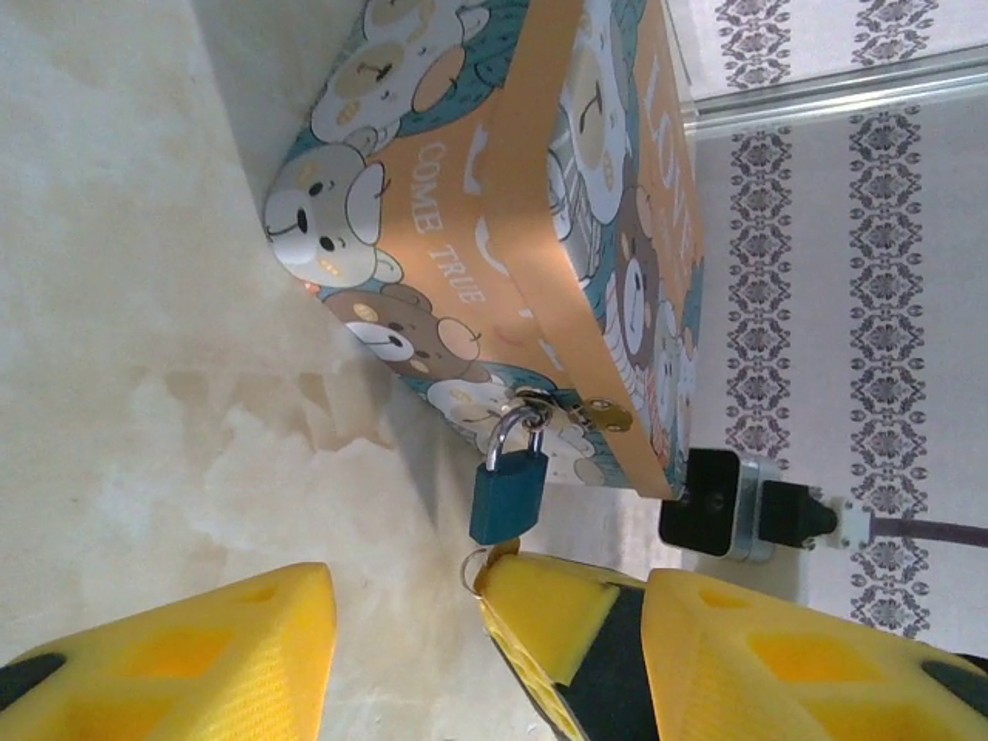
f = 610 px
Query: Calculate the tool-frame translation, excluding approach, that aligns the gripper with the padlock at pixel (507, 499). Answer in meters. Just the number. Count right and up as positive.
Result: +0.006, -0.041
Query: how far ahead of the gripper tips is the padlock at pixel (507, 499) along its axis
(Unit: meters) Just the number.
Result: 0.078
